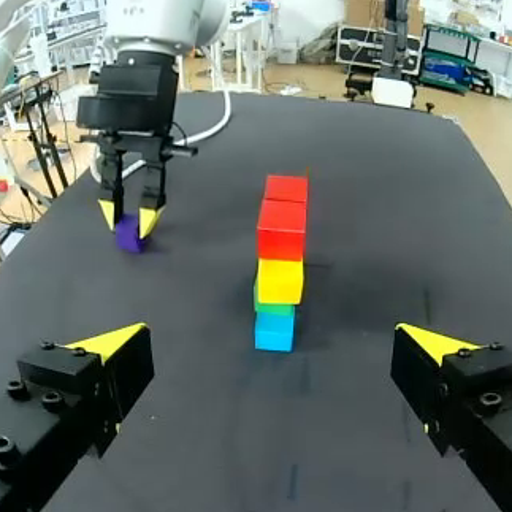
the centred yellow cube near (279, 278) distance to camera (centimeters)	22.7
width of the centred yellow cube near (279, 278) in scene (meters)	0.032
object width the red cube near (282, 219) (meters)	0.030
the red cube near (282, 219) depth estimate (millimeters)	221
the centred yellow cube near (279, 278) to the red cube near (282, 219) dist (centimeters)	4.1
